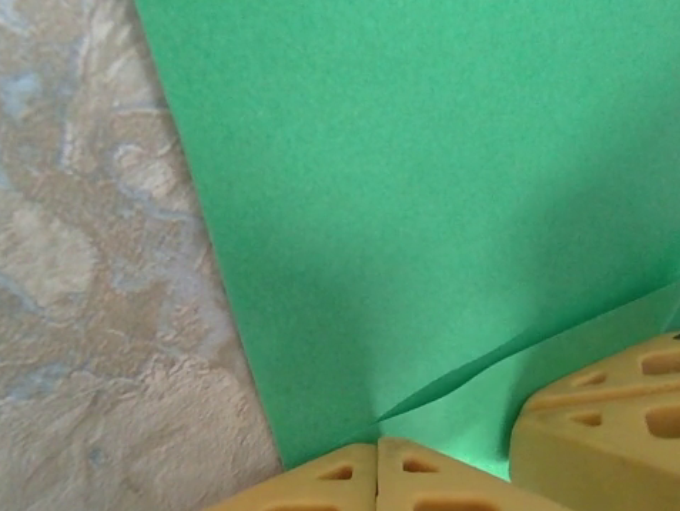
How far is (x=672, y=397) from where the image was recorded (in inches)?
3.47

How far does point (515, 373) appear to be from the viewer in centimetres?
10.0

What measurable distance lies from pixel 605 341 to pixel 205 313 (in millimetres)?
79

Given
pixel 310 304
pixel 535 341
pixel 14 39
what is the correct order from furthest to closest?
pixel 535 341 → pixel 310 304 → pixel 14 39

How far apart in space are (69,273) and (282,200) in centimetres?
2.7

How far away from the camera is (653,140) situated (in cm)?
10.0

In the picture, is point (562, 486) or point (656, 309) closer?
point (562, 486)

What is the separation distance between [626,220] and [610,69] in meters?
0.03

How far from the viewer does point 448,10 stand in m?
0.08

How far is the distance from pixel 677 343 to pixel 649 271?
0.59 inches

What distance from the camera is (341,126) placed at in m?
0.07

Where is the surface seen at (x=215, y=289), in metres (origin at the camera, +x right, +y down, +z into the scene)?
(-0.016, 0.004, 0.074)

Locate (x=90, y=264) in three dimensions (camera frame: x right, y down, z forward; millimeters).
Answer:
(-29, 1, 66)

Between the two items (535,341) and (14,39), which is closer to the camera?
(14,39)

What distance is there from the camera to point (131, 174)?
6.6 cm

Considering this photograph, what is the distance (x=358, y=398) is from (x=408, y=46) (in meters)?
0.05

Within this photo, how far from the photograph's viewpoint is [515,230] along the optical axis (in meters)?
0.09

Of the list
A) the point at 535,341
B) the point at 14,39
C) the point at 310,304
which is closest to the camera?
the point at 14,39

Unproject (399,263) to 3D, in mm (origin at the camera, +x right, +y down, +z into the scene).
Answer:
(9, 1, 84)

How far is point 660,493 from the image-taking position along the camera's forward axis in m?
0.07

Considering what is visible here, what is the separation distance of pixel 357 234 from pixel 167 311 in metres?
0.03

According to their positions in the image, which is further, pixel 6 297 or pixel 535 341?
pixel 535 341

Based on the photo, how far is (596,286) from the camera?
10.4 centimetres
